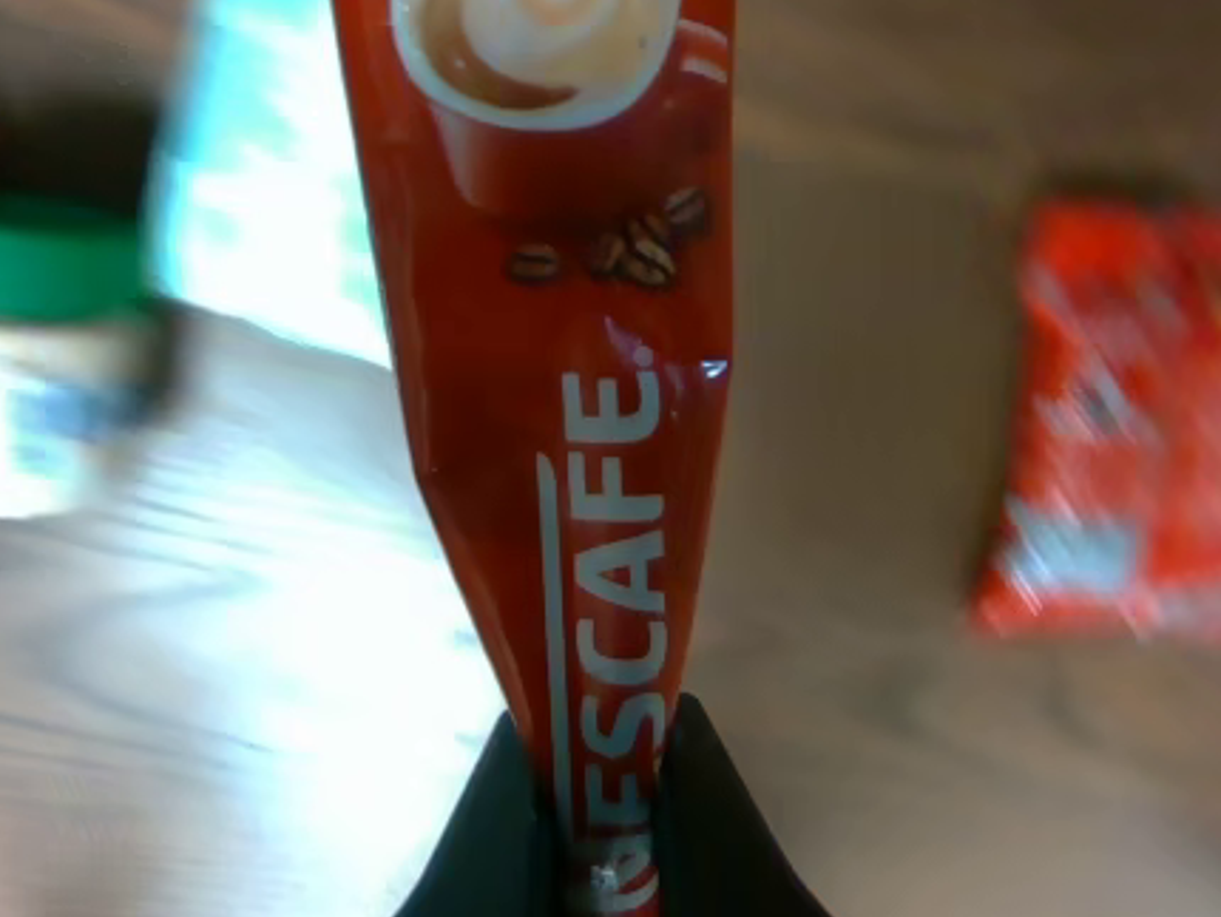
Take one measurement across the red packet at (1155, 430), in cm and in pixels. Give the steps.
Physical size ≈ 15.2 cm
Opposite edges: (1127, 632), (1185, 216)
Size in pixels = sqrt((1185 - 1127)^2 + (632 - 216)^2) = 420 px
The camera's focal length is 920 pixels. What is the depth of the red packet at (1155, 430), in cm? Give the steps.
Distance = focal length * physical size / size in pixels = 920 * 15.2 / 420 = 33.3 cm
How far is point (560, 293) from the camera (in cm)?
6.6
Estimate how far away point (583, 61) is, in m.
0.06
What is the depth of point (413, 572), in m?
0.35
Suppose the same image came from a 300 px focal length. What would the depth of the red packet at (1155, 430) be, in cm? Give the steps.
Distance = focal length * physical size / size in pixels = 300 * 15.2 / 420 = 10.9 cm
